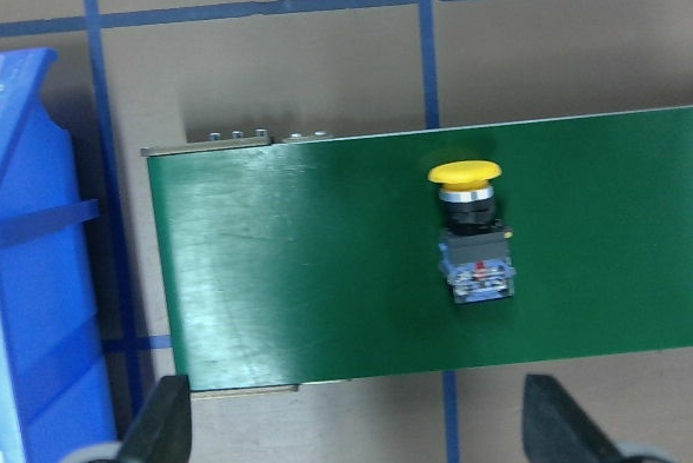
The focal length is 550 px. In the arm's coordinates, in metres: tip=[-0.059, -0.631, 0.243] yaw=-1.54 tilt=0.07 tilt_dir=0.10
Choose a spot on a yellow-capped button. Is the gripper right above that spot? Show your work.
Yellow-capped button: pixel (470, 174)
Going straight down, the gripper lands at: (343, 270)
Offset right in the picture ≈ 0.075 m
Offset up in the picture ≈ 0.058 m
Picture right, in the arm's axes = (cos(yaw), sin(yaw)) = (cos(-1.54), sin(-1.54)) = (0.031, -1.000)
Picture up, in the arm's axes = (-sin(yaw), cos(yaw)) = (1.000, 0.031)
Move = offset right × picture right + offset up × picture up = 0.075 × (0.031, -1.000) + 0.058 × (1.000, 0.031) = (0.060, -0.073) m
Target = tip + move = (-0.059, -0.631) + (0.060, -0.073) = (0.001, -0.704) m
Length of the move = √(0.060² + (-0.073)²) = 0.094 m
Lined up (within 0.02 m)? 0.094 ≥ 0.02, so no
